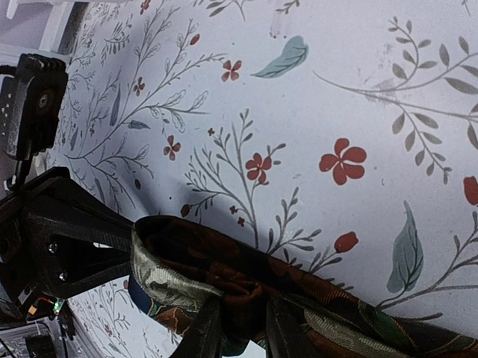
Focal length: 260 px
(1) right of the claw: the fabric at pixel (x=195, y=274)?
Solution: no
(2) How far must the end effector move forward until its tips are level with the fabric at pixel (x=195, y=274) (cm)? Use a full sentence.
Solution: Depth-wise, along the approach, the fabric at pixel (x=195, y=274) lies in front of the fingers by 0.9 cm.
